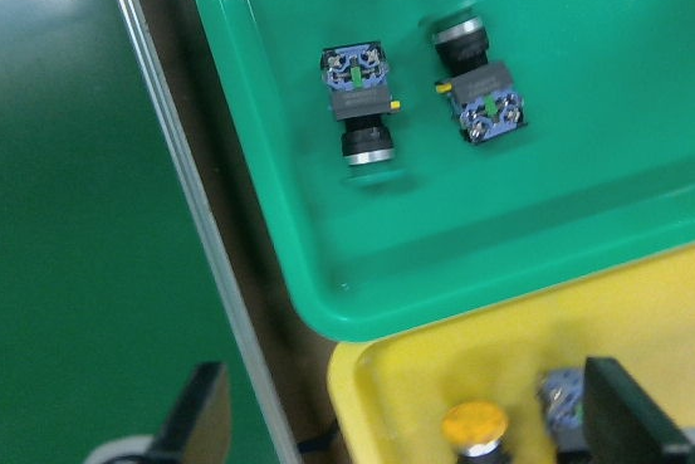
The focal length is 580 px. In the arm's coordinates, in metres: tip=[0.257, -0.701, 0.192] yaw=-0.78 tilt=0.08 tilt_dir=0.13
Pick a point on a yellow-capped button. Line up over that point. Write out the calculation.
Yellow-capped button: at (473, 425)
Where the gripper would land: (365, 250)
Gap right in the picture: about 0.061 m
Gap up in the picture: about -0.101 m
Picture right, in the arm's axes = (cos(yaw), sin(yaw)) = (cos(-0.78), sin(-0.78)) = (0.711, -0.703)
Picture up, in the arm's axes = (-sin(yaw), cos(yaw)) = (0.703, 0.711)
Move = gap right * picture right + gap up * picture up = 0.061 * (0.711, -0.703) + (-0.101) * (0.703, 0.711) = (-0.028, -0.115) m
Target = tip + move = (0.257, -0.701) + (-0.028, -0.115) = (0.229, -0.816) m
Length of the move = sqrt((-0.028)^2 + (-0.115)^2) = 0.118 m
Lined up to begin with (within 0.02 m)? 0.118 >= 0.02, so no
